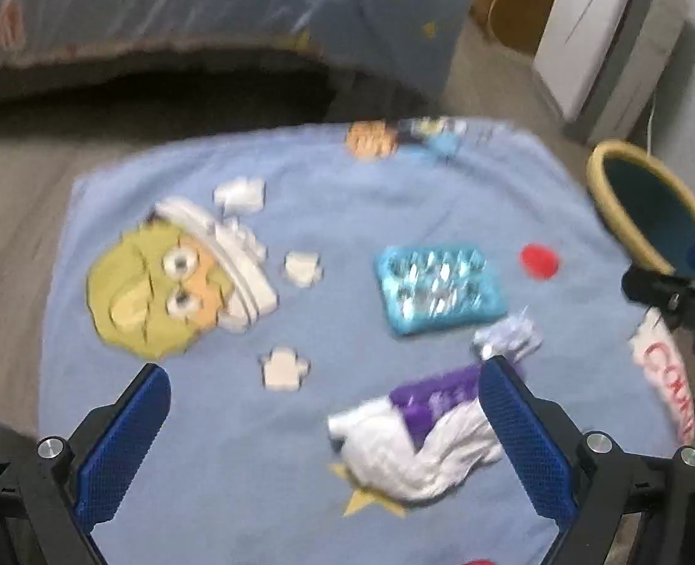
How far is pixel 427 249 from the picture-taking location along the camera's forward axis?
301 millimetres

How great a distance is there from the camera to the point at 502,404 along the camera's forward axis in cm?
9.6

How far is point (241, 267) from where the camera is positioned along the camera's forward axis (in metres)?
0.275

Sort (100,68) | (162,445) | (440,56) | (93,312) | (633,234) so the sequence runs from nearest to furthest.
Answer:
(162,445), (93,312), (633,234), (440,56), (100,68)

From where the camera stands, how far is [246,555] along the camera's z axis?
6.72 inches

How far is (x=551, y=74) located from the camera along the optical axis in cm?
94.7

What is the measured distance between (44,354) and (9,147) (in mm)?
842

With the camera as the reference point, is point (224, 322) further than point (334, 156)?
No

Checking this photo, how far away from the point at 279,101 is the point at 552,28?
912 millimetres

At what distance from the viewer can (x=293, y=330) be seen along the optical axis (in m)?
0.255

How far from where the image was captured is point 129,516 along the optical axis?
16.9cm

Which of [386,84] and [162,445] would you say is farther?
[386,84]

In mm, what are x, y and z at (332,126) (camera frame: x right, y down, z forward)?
(-27, -307, 709)

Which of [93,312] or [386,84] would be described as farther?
[386,84]

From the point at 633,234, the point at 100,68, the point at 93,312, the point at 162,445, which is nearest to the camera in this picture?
the point at 162,445

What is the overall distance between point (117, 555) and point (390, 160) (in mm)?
391

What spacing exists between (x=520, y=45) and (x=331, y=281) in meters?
1.539

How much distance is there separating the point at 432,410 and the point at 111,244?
26.6 cm

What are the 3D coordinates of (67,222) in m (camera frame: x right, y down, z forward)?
(-0.260, -0.052, 0.284)

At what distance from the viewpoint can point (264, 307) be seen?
10.23 inches

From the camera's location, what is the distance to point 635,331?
10.98 inches

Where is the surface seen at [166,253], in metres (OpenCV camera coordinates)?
(-0.139, -0.021, 0.271)

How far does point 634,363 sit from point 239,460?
1.054 feet
